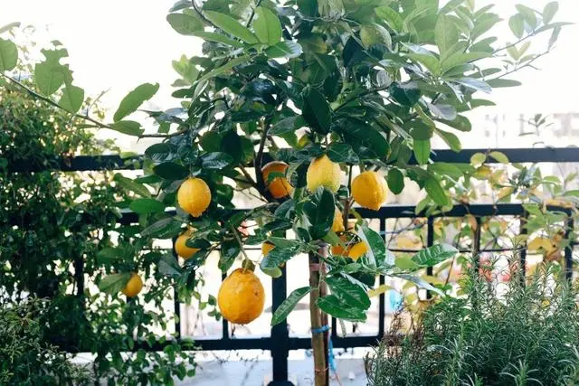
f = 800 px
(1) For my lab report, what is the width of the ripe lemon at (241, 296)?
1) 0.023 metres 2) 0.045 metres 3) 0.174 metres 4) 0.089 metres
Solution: 4)
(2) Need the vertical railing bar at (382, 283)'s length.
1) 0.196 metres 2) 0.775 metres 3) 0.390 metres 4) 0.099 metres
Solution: 3)
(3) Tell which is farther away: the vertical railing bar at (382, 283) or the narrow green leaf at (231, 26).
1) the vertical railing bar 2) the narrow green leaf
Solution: 1)
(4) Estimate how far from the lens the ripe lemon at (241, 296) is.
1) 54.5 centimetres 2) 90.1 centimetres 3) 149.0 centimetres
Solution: 3)
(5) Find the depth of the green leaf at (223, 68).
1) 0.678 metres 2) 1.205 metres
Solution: 2)
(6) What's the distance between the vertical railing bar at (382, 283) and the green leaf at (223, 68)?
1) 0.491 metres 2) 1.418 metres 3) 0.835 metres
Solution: 2)
